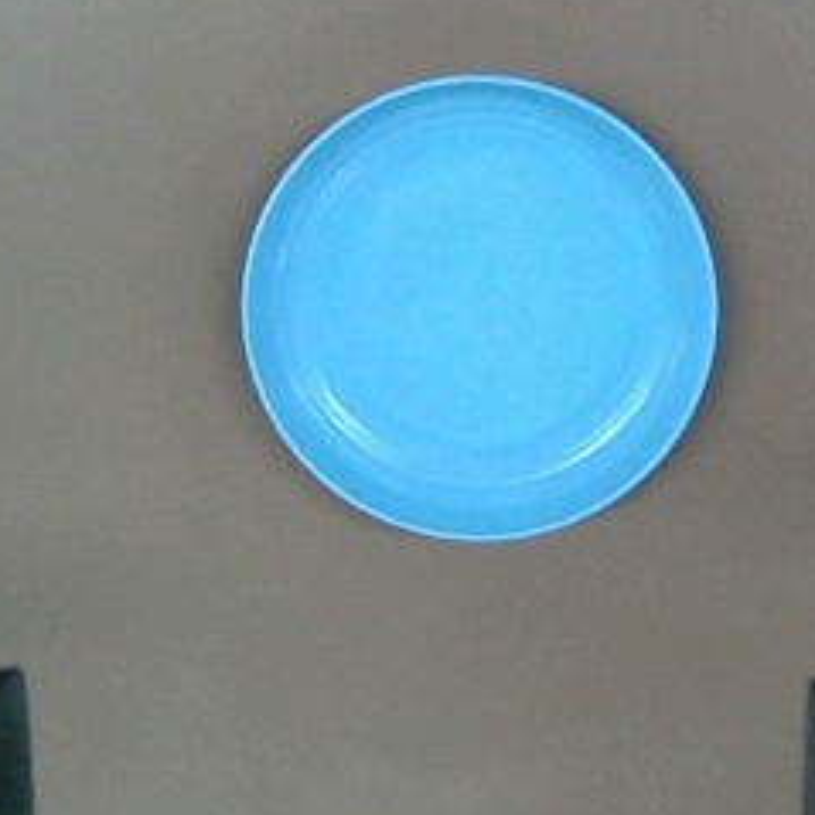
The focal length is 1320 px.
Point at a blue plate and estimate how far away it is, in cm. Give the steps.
Location: (479, 308)
Edge pixels: (240, 308), (721, 308)
Span in pixels = 721 - 240 = 481 px
True span ≈ 20.0 cm
Depth = focal length * true span / span in pixels = 1320 * 20.0 / 481 = 54.9 cm
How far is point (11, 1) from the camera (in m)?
0.554
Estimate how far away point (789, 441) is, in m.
0.580
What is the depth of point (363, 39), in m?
0.555
